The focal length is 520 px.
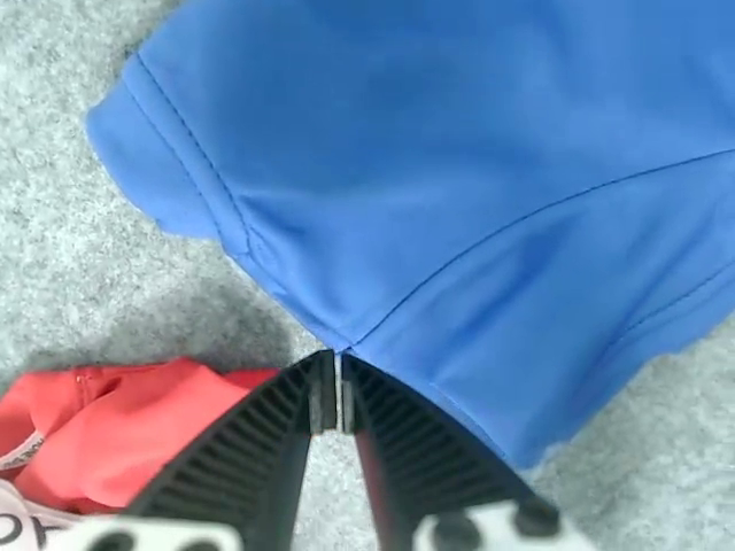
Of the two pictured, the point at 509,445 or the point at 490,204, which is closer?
the point at 490,204

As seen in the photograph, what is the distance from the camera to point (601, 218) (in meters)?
0.174

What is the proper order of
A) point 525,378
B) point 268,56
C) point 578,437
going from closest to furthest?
point 268,56 < point 525,378 < point 578,437

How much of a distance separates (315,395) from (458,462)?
39 mm

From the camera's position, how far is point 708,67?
0.547 ft

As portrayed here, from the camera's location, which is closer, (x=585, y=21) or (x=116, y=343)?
(x=585, y=21)

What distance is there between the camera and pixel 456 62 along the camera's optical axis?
0.166 meters

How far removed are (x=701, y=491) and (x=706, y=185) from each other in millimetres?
142

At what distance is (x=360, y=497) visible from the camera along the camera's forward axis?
23.0cm

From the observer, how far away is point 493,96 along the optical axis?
0.166 meters

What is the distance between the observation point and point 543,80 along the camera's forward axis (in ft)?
0.551

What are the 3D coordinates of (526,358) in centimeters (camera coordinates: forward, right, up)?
(18.7, 5.8, -2.9)

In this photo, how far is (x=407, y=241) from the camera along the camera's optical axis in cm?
17.4

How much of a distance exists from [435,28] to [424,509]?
141 mm

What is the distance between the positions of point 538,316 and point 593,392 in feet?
0.141

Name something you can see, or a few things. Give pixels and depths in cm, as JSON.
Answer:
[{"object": "short sleeve", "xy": [173, 150], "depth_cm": 17.2}, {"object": "red garment", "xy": [128, 426], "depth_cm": 17.0}]

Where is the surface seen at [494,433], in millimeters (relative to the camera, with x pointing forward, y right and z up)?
(194, 48, -59)

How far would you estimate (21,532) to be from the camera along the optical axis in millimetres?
177
